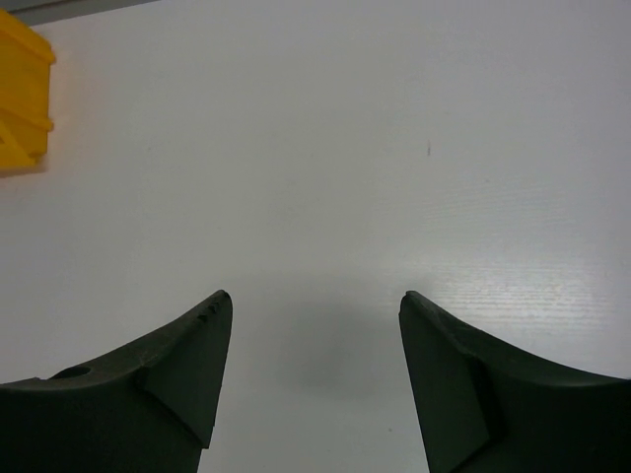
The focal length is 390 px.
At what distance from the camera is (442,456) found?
10.0 centimetres

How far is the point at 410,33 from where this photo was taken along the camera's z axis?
0.37 meters

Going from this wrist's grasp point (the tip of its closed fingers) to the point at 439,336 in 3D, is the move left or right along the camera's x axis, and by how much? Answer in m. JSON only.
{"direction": "right", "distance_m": 0.033}

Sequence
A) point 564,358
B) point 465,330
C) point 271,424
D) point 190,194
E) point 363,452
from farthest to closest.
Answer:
point 190,194, point 271,424, point 363,452, point 564,358, point 465,330

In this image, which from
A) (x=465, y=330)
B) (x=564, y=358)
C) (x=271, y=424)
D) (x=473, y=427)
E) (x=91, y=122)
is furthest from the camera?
(x=91, y=122)

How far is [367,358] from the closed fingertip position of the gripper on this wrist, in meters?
0.21

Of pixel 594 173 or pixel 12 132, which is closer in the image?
pixel 594 173

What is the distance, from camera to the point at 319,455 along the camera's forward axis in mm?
333

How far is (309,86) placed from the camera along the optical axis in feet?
1.27

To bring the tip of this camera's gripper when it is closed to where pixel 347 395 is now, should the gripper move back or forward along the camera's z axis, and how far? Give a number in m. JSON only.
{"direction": "forward", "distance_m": 0.186}

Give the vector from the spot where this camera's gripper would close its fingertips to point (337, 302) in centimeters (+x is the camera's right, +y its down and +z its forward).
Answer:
(1.8, 3.3, 20.0)

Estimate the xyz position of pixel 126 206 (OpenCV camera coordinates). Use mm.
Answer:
(-209, -35, 416)

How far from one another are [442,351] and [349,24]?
1.241 feet

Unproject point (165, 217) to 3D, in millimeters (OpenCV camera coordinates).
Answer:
(-162, -23, 403)

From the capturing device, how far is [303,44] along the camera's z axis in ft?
1.30

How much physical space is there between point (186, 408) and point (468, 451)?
0.07m

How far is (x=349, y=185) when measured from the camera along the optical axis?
362mm

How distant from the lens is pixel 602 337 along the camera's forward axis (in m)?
0.30

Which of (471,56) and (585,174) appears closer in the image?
(585,174)

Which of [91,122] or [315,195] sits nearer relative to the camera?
[315,195]

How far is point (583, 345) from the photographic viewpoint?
0.30 metres

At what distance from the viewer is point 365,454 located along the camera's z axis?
1.064 ft

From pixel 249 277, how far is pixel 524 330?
9.56 inches

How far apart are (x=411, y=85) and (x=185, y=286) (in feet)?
0.96

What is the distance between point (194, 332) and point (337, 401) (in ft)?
0.87

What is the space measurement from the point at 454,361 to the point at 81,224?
45.1 cm

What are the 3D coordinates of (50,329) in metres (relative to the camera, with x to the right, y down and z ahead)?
(-0.292, 0.098, 0.415)
